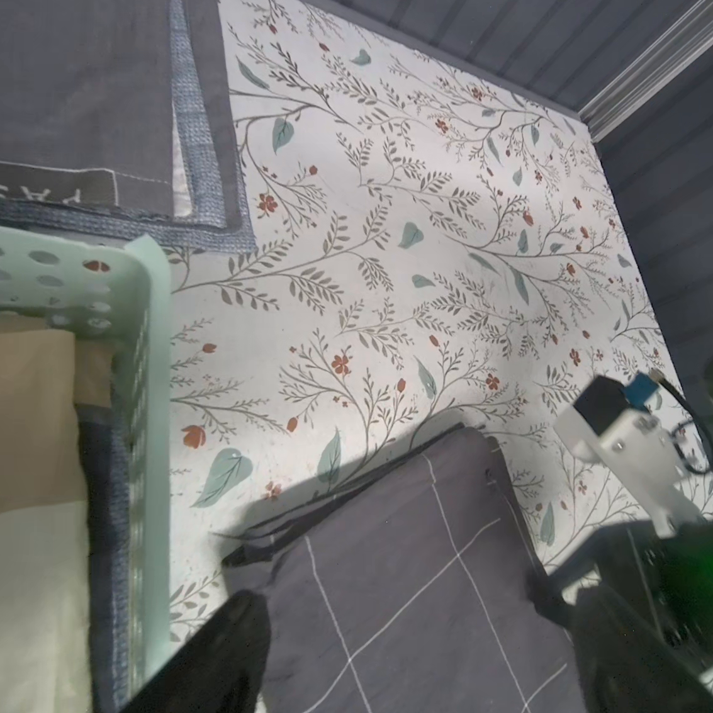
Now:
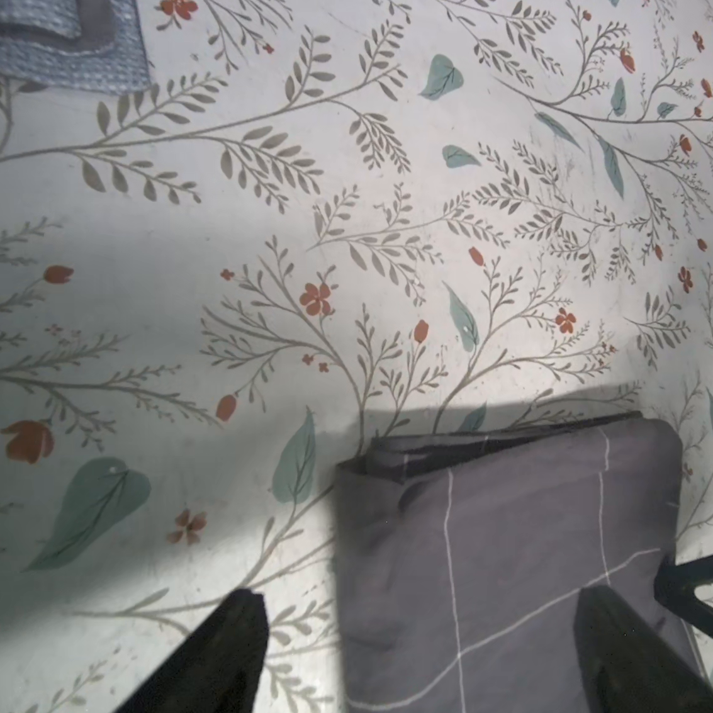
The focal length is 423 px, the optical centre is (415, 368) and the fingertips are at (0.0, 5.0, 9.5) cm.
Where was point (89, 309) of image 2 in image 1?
[224, 366]
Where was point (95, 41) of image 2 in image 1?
[233, 229]
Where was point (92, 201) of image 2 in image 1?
[226, 309]
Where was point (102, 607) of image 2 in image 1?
[227, 532]
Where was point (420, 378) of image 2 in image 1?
[401, 413]
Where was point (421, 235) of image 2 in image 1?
[400, 327]
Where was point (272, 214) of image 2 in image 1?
[316, 316]
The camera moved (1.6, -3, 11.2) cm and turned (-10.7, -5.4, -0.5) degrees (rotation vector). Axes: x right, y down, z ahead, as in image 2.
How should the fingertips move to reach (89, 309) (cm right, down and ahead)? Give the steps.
In image 1: (224, 366)
Lens distortion: small
Corrected for the turn = (224, 366) rotated by (10.7, 5.4, 0.5) degrees = (268, 286)
Disparity in x = 268 − 89 = 179 px
Pixels from centre = 268 − 415 = -147 px
Depth = (focal length × move right − pixels from centre × move ahead) ÷ disparity = (423 × 1.6 − (-147) × 11.2) ÷ 179 = (676.8 − (-1646.4)) ÷ 179 = 2323.2 ÷ 179 = 13.0 cm
Right of the camera = (x − centre x) × depth ÷ focal length = (89 − 415) × 13.0 ÷ 423 = -10.0 cm
Down from the camera = (y − centre y) × depth ÷ focal length = (309 − 368) × 13.0 ÷ 423 = -1.8 cm
From the fingertips = (right, down, depth) − fingertips = (-10.0, -1.8, 13.0) − (0.0, 5.0, 9.5) = (-10.0, -6.8, 3.5) cm
If I closed now, would that point be between the fingertips? no
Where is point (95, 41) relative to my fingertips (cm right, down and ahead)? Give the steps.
In image 1: (233, 229)
Lens distortion: small
Corrected for the turn = (233, 229) rotated by (10.7, 5.4, 0.5) degrees = (267, 140)
Disparity in x = 267 − 95 = 172 px
Pixels from centre = 267 − 415 = -148 px
Depth = (focal length × move right − pixels from centre × move ahead) ÷ disparity = (423 × 1.6 − (-148) × 11.2) ÷ 172 = (676.8 − (-1657.6)) ÷ 172 = 2334.4 ÷ 172 = 13.6 cm
Right of the camera ≈ -10.3 cm
Down from the camera ≈ -9.9 cm
From the fingertips = (right, down, depth) − fingertips = (-10.3, -9.9, 13.6) − (0.0, 5.0, 9.5) = (-10.3, -14.9, 4.1) cm
If I closed now, would that point be between the fingertips? no
